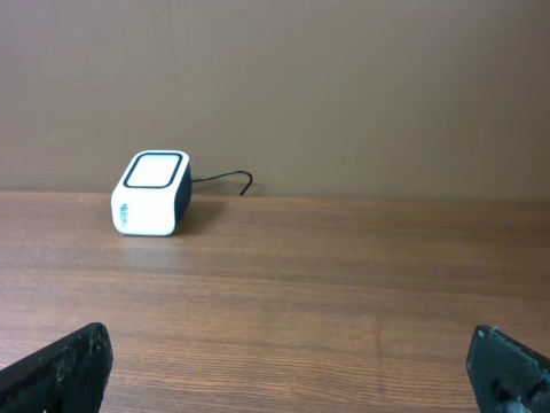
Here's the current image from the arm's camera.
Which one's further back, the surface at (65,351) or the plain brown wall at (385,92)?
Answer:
It would be the plain brown wall at (385,92).
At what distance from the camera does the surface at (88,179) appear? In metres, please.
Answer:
Its depth is about 0.675 metres.
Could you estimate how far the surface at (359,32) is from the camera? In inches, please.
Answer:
Close to 20.4 inches.
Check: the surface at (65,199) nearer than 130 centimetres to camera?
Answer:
yes
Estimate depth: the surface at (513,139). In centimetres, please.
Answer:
It's about 55.4 centimetres away.
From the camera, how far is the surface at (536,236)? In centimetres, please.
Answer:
Its depth is about 49.2 centimetres.
